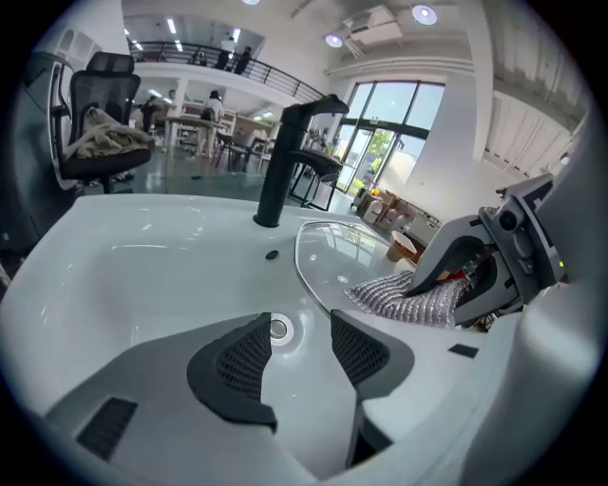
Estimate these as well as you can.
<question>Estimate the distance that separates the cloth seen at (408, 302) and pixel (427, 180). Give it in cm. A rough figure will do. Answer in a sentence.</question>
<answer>The 3D distance between the cloth seen at (408, 302) and pixel (427, 180) comes to 381 cm.</answer>
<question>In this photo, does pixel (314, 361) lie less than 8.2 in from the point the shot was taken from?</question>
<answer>yes</answer>
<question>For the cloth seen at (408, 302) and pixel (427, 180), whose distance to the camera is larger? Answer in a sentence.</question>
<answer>Comparing how far the cloth seen at (408, 302) and pixel (427, 180) are from the camera, the farther is pixel (427, 180).</answer>
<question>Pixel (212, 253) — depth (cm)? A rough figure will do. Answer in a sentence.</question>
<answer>In this image, the depth of pixel (212, 253) is roughly 15 cm.</answer>
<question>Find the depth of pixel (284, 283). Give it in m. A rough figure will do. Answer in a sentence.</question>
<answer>The estimated depth of pixel (284, 283) from the camera is 0.16 m.</answer>
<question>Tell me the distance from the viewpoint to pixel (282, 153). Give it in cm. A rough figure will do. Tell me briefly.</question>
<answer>The range from the camera to pixel (282, 153) is 17 cm.</answer>
